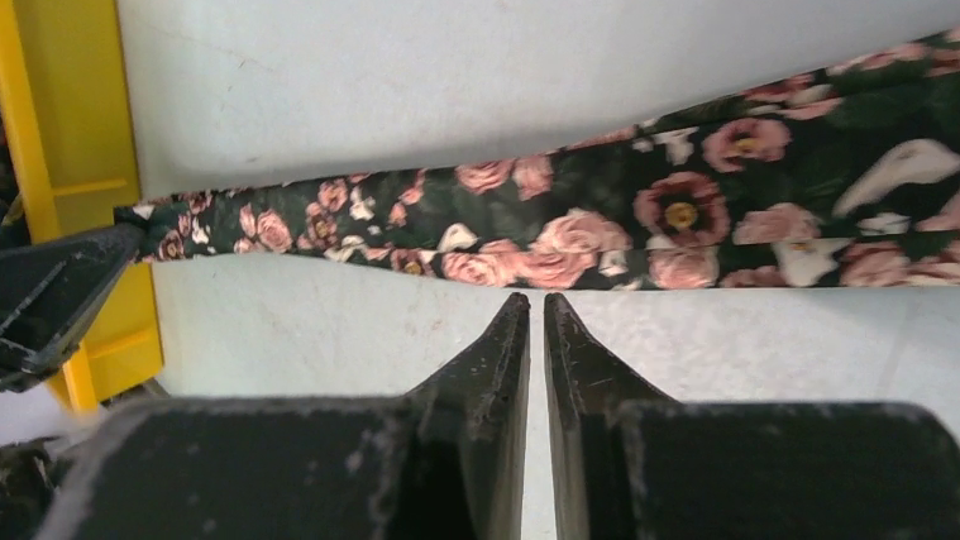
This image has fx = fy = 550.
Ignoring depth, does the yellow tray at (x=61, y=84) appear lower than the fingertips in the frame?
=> no
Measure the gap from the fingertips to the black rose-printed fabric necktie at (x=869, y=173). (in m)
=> 0.085 m
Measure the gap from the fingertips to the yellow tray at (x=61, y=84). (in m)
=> 0.335 m
